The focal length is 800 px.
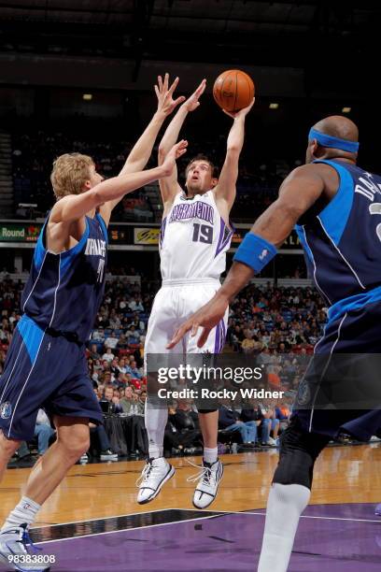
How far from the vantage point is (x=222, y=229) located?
243 inches

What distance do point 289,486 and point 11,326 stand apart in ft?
57.4

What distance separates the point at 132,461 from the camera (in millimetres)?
12438

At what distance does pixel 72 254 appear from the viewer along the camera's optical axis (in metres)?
4.62

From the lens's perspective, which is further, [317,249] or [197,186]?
[197,186]

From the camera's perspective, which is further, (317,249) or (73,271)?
(73,271)

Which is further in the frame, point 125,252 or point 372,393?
point 125,252

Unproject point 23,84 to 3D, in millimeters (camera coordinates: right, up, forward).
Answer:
(-5438, 6565, 26203)

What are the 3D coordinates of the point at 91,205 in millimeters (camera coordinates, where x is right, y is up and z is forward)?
(-532, 436, 4340)

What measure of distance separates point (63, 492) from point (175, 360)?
348cm

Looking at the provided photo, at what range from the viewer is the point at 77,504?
24.9 ft

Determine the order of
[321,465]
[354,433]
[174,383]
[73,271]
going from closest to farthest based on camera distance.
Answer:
[354,433], [73,271], [174,383], [321,465]

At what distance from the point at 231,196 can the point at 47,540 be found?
2830 millimetres

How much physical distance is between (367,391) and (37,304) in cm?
207

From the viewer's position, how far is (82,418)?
4.68 meters

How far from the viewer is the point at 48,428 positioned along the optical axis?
1209 cm

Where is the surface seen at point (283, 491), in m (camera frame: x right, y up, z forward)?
(0.39, -0.85, 3.33)

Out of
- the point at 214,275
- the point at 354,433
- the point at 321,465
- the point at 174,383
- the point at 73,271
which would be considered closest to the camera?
the point at 354,433

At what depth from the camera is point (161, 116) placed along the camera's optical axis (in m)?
5.71

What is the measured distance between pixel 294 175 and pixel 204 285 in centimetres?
267

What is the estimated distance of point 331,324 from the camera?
352 centimetres

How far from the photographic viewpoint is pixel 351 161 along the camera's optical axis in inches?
146

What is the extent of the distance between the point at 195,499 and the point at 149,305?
61.6ft
